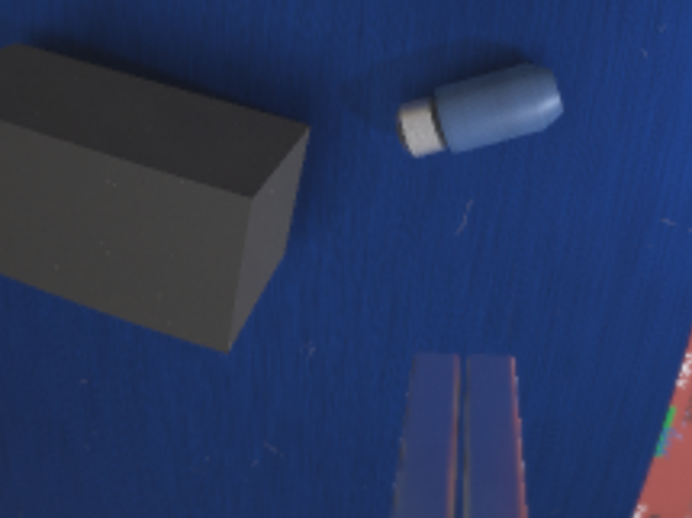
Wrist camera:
- camera-to-block at [101, 188] distance: 20 cm
- the plug at [481, 111] ↔ point [91, 98] distance: 12 cm
- nearer of the plug at [481, 111] and point [468, 242]: The plug at [481, 111]
- sensor-to-point [91, 98] distance: 23 cm
